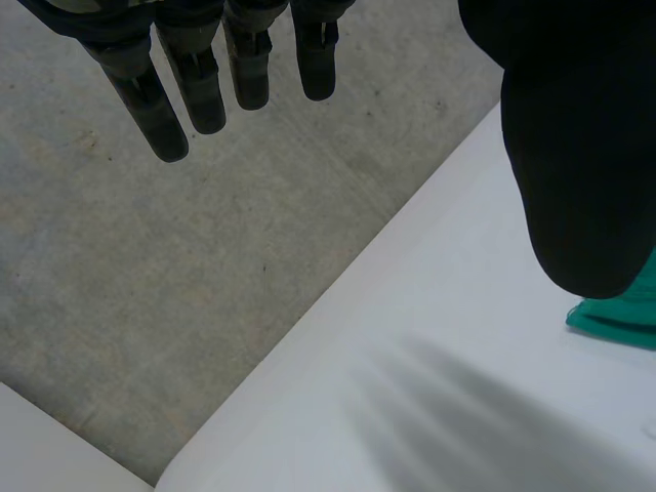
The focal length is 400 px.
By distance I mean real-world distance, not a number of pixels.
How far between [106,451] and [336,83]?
67.5 cm

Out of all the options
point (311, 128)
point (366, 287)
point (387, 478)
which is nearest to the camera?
point (387, 478)

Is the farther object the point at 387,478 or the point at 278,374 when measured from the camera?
the point at 278,374

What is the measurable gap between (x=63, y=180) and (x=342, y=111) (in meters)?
0.43

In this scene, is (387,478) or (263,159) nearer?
(387,478)

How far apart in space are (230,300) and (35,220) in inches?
11.47

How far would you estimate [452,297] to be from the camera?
0.37m

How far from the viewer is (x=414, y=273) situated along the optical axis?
0.46m

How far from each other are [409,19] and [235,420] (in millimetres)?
697

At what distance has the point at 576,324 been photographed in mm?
245

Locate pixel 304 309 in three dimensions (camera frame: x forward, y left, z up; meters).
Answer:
(0.666, 0.040, -0.098)

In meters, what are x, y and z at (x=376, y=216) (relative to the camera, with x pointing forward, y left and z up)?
(0.693, -0.082, 0.056)

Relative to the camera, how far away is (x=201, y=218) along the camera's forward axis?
2.019ft

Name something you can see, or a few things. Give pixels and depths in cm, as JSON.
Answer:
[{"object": "towel", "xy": [620, 318], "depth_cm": 22.5}]

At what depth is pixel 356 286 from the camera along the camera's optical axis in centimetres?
57.6

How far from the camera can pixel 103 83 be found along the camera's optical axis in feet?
1.86

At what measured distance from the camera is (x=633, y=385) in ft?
0.65

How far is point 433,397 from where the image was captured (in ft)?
0.94
